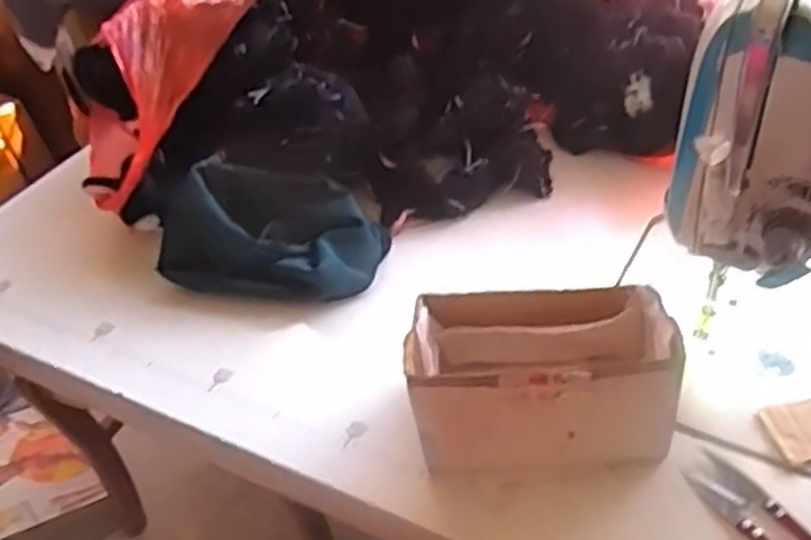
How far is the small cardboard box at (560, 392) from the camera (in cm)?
41.8
